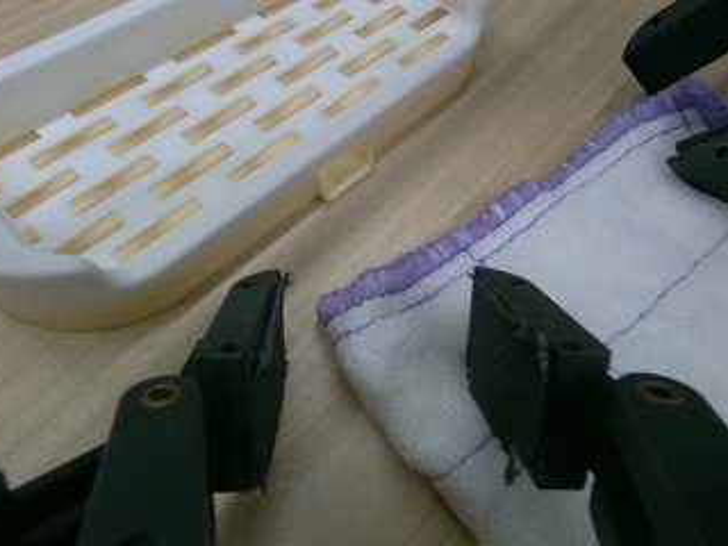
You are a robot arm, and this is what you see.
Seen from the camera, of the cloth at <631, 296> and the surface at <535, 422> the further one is the cloth at <631, 296>.
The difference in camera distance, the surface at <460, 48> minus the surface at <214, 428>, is 0.08 meters.
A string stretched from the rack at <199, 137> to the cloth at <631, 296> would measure 0.11 meters.
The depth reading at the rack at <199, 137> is 0.12 meters.
